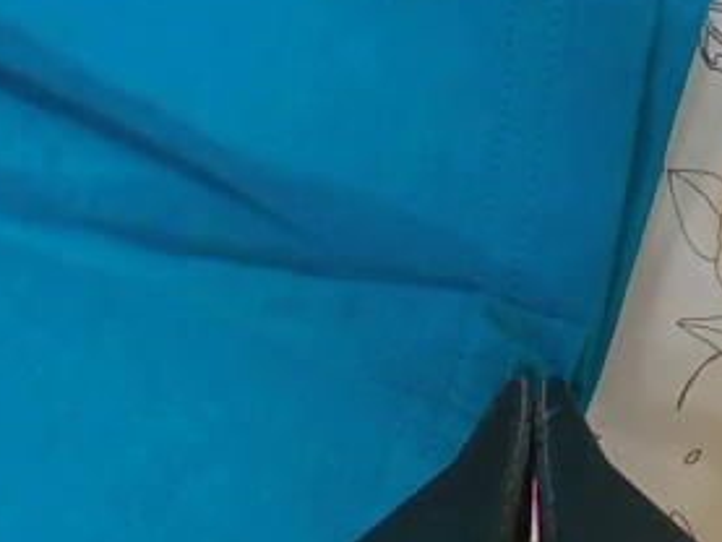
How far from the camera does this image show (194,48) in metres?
0.175

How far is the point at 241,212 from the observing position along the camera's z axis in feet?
0.589

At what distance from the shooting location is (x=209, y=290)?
0.185 m

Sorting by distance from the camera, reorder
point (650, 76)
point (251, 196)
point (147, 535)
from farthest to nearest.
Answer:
point (147, 535) → point (251, 196) → point (650, 76)

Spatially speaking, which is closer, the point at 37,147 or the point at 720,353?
the point at 720,353

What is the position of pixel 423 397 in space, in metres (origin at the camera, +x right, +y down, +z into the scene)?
(0.011, 0.022, 0.176)

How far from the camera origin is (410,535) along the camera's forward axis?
0.290 ft

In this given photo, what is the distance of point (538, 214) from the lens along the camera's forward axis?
0.535 feet

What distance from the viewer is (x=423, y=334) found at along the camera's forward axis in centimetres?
17.3

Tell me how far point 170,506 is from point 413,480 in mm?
47

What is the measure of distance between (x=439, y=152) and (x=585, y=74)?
27 millimetres

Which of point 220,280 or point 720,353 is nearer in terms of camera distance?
point 720,353

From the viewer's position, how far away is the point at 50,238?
191 millimetres

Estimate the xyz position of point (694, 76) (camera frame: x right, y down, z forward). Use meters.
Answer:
(0.052, -0.030, 0.153)

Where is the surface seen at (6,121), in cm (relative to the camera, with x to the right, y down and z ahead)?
(-6.0, -2.6, 18.8)

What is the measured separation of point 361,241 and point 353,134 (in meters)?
0.018

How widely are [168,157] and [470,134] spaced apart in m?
0.052

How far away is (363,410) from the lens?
0.592ft

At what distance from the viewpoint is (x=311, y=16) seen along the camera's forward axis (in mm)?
167

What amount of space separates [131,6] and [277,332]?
5.9cm

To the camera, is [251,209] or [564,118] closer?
[564,118]

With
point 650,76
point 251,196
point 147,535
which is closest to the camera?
point 650,76
